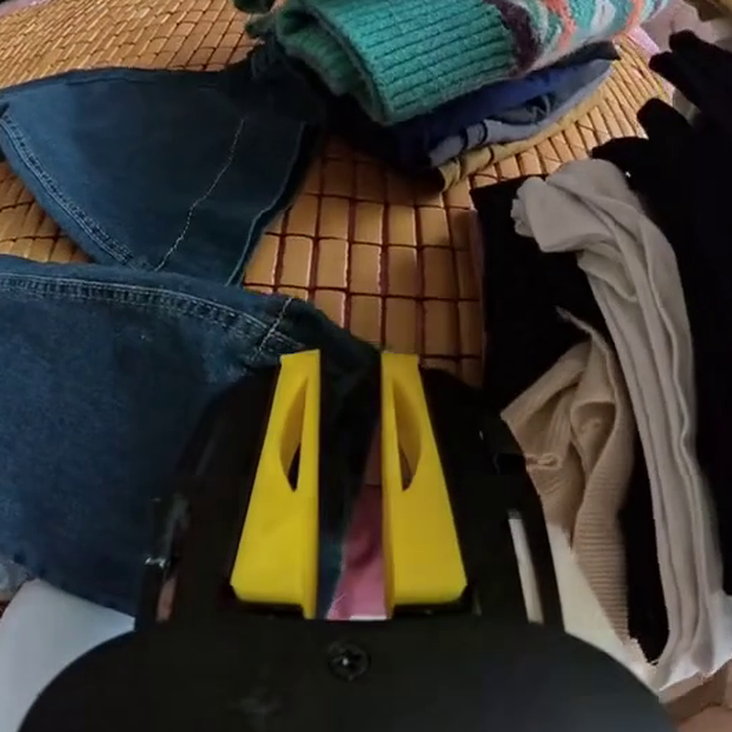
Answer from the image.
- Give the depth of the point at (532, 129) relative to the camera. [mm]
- About 284 mm
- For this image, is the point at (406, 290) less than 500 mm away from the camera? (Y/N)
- Y
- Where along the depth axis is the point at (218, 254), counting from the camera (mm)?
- About 244 mm
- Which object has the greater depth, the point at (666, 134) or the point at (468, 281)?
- The point at (468, 281)
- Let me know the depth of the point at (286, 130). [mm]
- About 274 mm
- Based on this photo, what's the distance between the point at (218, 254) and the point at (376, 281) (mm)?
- About 108 mm
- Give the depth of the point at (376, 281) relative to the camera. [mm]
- About 258 mm
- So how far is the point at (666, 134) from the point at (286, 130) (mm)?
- About 262 mm
